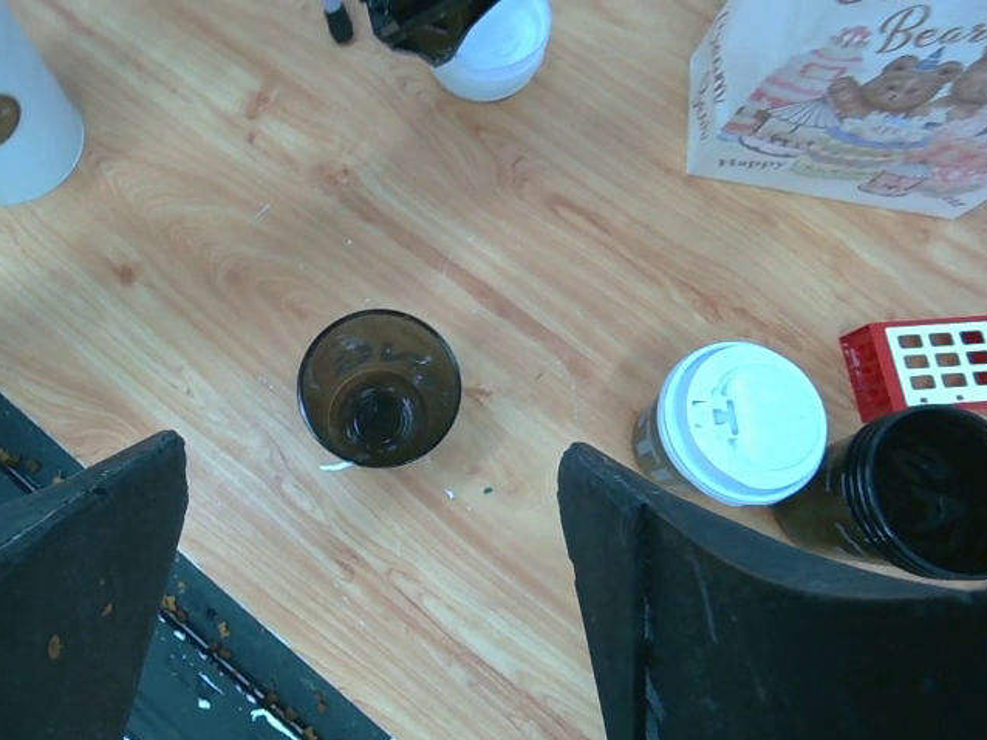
> How far are the gripper fingertips from the dark cup at (x=378, y=386)?
Approximately 11.8in.
> Relative to my gripper, is the white lid at (x=743, y=417) on the left or the right?
Right.
> How far ahead of the fingertips, along the gripper's axis, is the white lid at (x=743, y=417)?
Approximately 4.9in.
